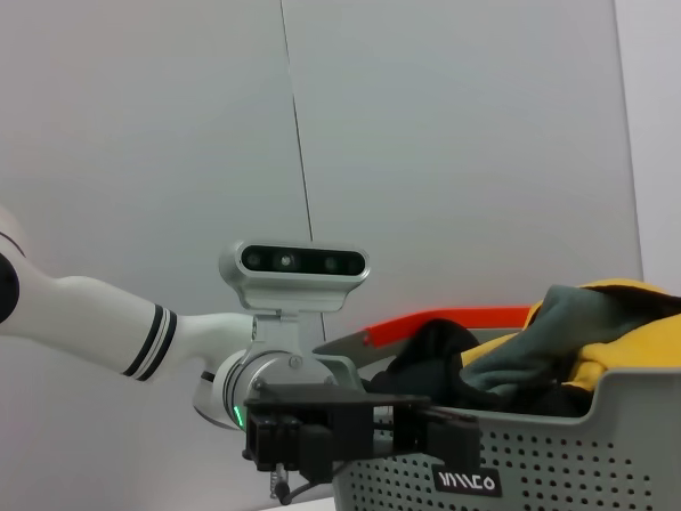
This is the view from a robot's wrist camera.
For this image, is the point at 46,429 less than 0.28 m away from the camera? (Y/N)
N
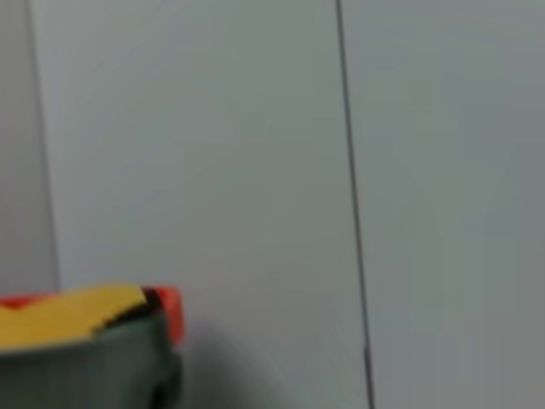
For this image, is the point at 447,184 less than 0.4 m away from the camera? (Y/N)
N
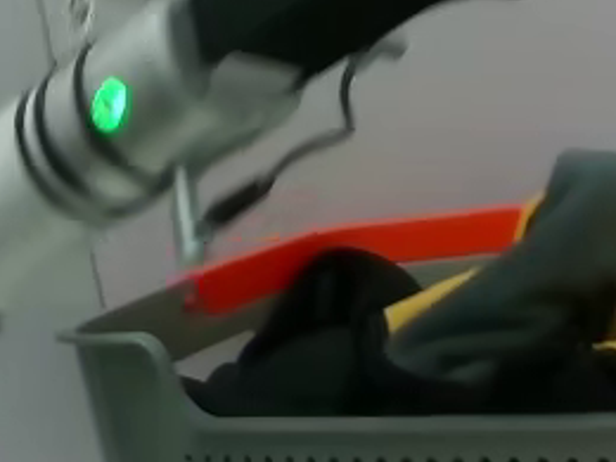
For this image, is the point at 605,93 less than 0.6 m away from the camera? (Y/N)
N
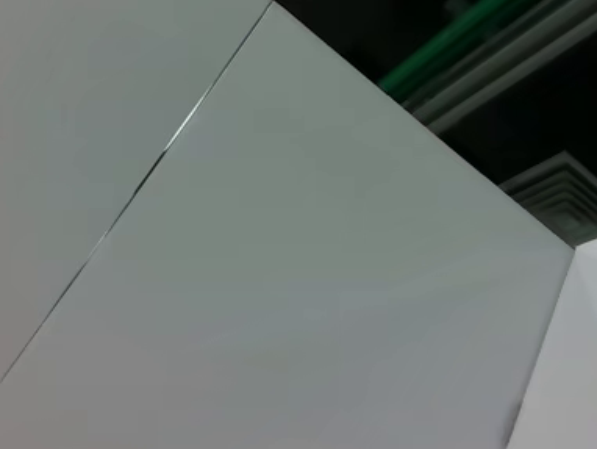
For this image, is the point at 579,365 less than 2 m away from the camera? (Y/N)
Y
